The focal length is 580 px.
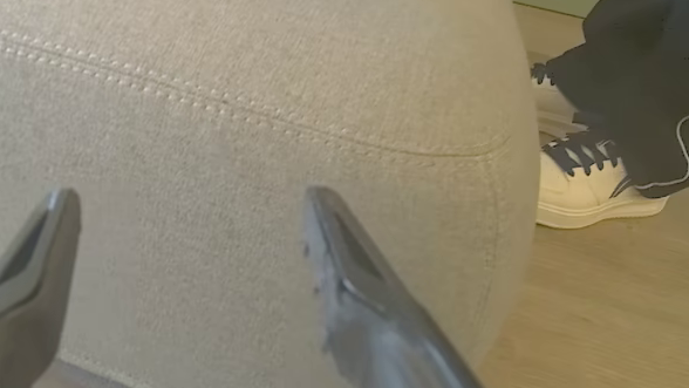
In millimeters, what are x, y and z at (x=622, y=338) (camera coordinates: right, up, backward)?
(299, -157, -735)

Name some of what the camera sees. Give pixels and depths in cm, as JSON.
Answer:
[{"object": "grey seat", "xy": [116, 84], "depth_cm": 26.6}]

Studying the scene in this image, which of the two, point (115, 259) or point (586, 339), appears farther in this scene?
point (586, 339)

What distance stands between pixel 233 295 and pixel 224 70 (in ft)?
0.388

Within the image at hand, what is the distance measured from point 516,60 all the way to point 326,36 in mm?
131

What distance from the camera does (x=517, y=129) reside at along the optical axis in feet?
1.083

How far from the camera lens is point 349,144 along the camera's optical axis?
0.276 meters

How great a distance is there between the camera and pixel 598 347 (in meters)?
0.712

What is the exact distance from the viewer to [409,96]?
0.294 meters

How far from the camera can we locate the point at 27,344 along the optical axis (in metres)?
0.076

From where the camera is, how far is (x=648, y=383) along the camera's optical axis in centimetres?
69.2

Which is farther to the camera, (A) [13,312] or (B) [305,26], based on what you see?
(B) [305,26]

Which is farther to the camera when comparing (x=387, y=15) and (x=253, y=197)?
(x=387, y=15)

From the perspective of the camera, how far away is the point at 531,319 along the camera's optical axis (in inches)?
28.14

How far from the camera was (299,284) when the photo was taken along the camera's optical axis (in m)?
0.296

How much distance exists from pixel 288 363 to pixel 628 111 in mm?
657

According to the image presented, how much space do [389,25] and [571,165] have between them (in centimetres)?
58.6

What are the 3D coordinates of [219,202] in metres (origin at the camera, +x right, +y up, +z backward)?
(-0.061, -0.004, -0.279)
